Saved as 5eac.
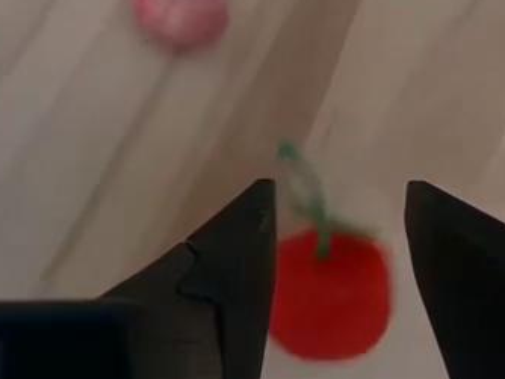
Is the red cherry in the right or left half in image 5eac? right
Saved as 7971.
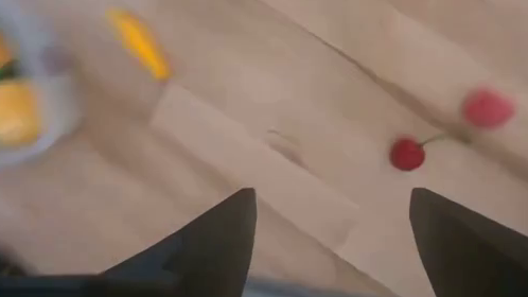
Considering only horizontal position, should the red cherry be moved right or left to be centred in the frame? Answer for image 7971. left
